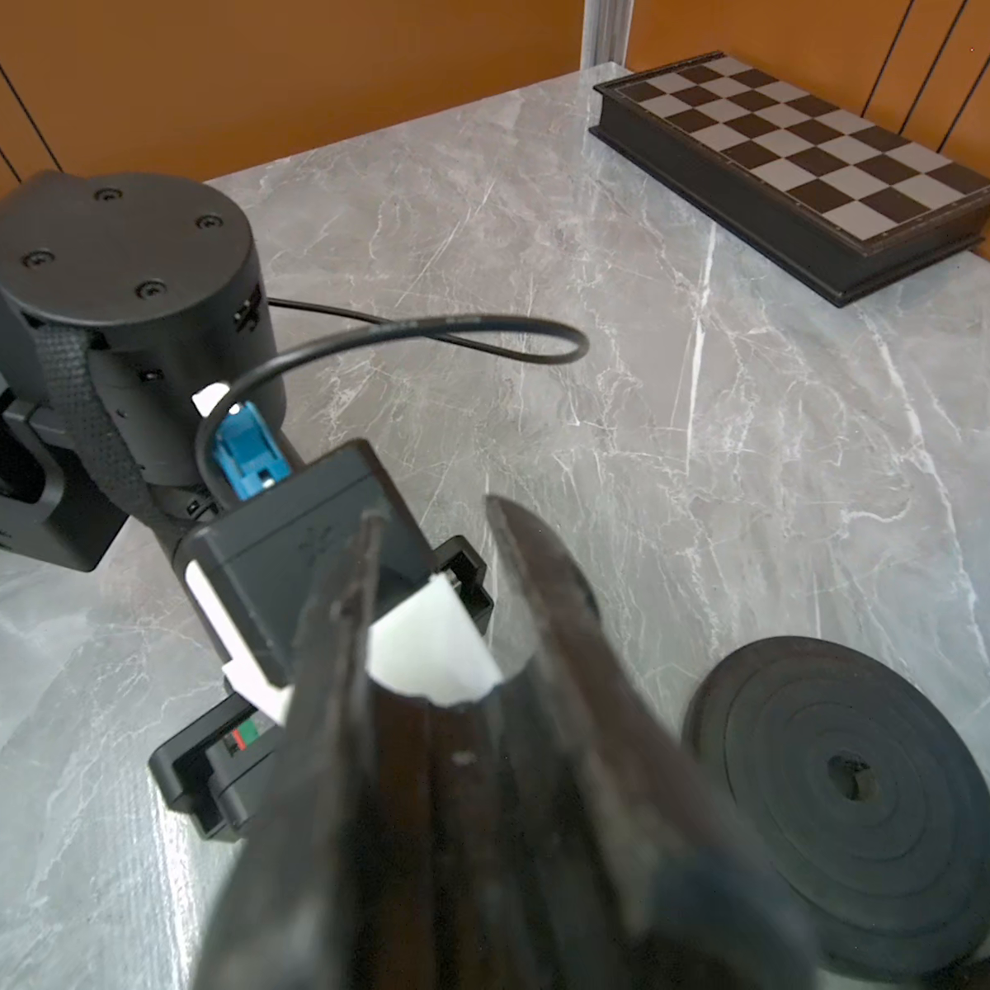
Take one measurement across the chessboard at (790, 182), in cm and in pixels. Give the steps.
Actual size ≈ 31.7 cm
Edge pixels: (601, 93), (944, 254)
Size in the image = sqrt((944 - 601)^2 + (254 - 93)^2) = 379 px
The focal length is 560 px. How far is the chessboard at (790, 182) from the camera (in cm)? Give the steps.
Distance from the camera = focal length * actual size / size in the image = 560 * 31.7 / 379 = 46.8 cm
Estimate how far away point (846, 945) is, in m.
0.18
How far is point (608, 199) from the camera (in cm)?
48.9
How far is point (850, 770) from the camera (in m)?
0.21
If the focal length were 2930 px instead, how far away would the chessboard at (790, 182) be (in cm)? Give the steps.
Distance from the camera = focal length * actual size / size in the image = 2930 * 31.7 / 379 = 245.1 cm
